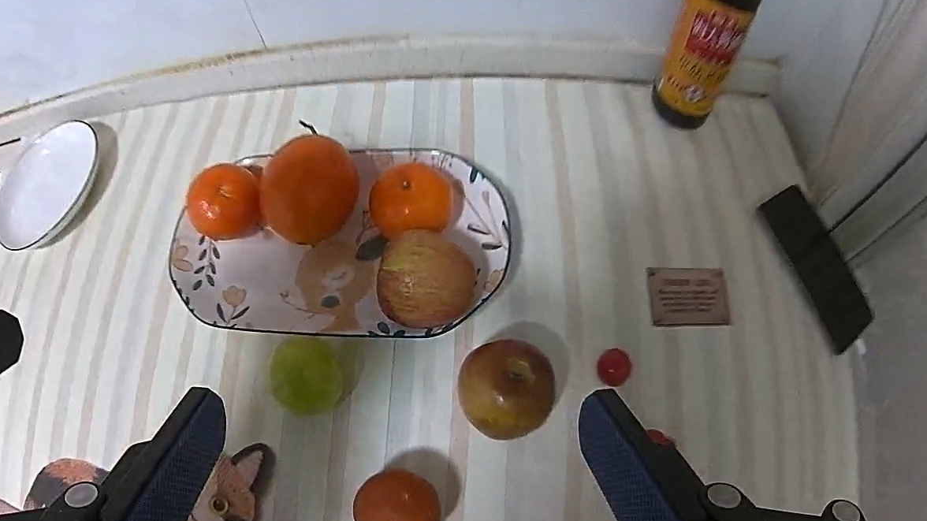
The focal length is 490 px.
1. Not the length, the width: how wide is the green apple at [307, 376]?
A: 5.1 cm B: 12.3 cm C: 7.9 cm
A: 5.1 cm
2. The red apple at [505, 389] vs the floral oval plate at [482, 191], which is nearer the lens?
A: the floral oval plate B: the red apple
B: the red apple
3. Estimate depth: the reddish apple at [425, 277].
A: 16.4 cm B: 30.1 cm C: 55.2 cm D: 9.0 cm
B: 30.1 cm
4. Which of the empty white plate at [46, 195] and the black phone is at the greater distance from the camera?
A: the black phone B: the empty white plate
B: the empty white plate
